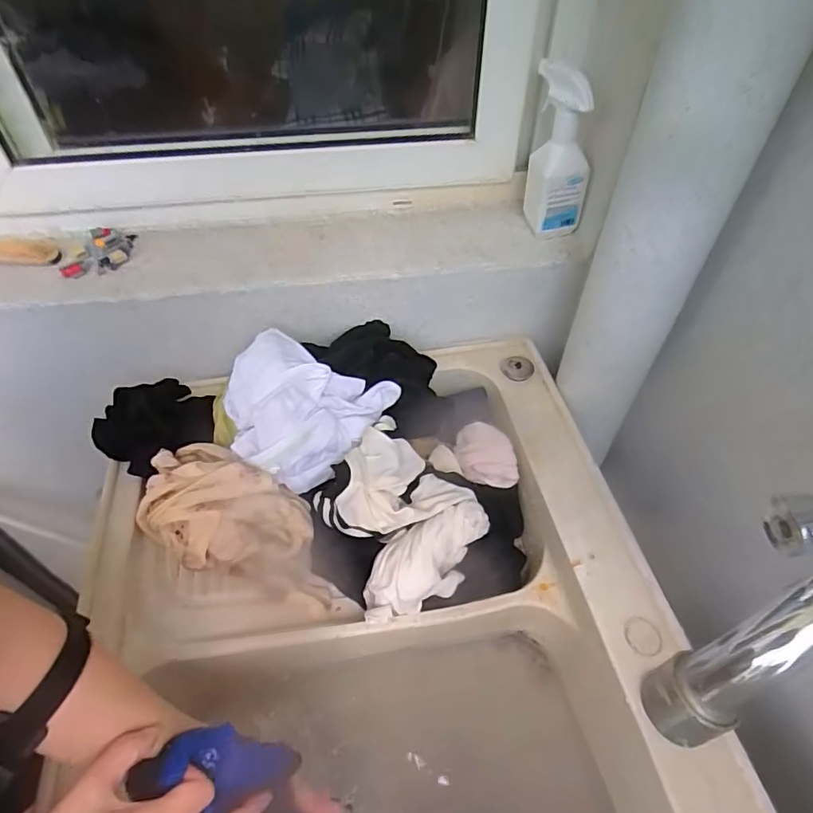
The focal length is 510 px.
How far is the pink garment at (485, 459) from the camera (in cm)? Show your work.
Edges: (485, 422), (485, 485)
Actual span ≈ 8.3 cm
Span in the image = 485 - 422 = 63 px
Depth = focal length × actual span / span in the image = 510 × 8.3 / 63 = 67.2 cm
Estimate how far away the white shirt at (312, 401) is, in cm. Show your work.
Edges: (235, 359), (360, 439)
Actual span ≈ 18.3 cm
Span in the image = √((360 - 235)² + (439 - 359)²) = 148 px
Depth = focal length × actual span / span in the image = 510 × 18.3 / 148 = 63.1 cm
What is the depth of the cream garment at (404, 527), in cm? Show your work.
Edges: (335, 477), (457, 588)
Actual span ≈ 19.2 cm
Span in the image = √((457 - 335)² + (588 - 477)²) = 165 px
Depth = focal length × actual span / span in the image = 510 × 19.2 / 165 = 59.3 cm
